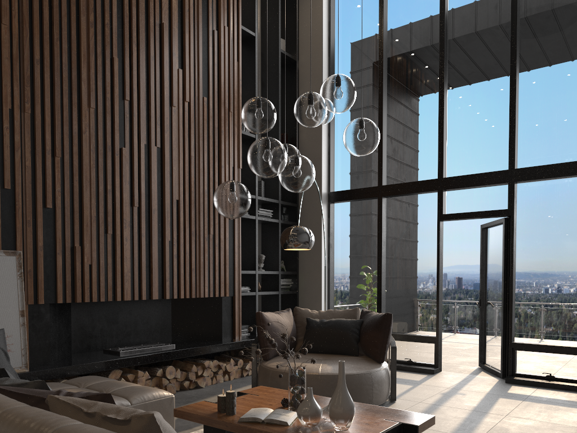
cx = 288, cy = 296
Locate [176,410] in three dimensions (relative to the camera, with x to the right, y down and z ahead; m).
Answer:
(-0.75, 0.76, 3.28)

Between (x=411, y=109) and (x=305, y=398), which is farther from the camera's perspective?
(x=411, y=109)

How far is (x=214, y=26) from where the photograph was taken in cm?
585

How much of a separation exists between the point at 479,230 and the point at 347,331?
19.9 m

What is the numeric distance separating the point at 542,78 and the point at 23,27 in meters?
5.38

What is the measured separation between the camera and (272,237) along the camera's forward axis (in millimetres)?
7217

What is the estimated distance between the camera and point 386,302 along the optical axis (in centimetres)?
697

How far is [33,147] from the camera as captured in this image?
4205 millimetres

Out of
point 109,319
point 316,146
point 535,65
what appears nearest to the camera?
point 109,319

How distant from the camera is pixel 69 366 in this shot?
14.2 ft

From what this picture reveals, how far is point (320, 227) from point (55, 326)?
402 cm

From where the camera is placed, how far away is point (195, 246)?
18.7 ft

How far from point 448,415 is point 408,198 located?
3.35 m

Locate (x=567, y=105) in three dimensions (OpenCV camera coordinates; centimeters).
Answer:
(314, -215, 556)

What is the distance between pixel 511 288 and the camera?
5.86 m

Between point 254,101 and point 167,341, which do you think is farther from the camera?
point 167,341

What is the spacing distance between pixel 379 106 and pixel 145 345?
4.48 meters

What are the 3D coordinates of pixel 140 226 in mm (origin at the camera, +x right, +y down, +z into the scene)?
(-1521, -719, 5072)

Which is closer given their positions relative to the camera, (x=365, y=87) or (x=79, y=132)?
(x=79, y=132)

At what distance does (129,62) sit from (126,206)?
1444 mm

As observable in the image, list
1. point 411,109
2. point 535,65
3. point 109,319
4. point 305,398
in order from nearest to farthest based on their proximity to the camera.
1. point 305,398
2. point 109,319
3. point 535,65
4. point 411,109

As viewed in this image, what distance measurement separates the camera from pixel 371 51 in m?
7.00

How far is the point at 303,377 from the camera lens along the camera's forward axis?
10.6 ft
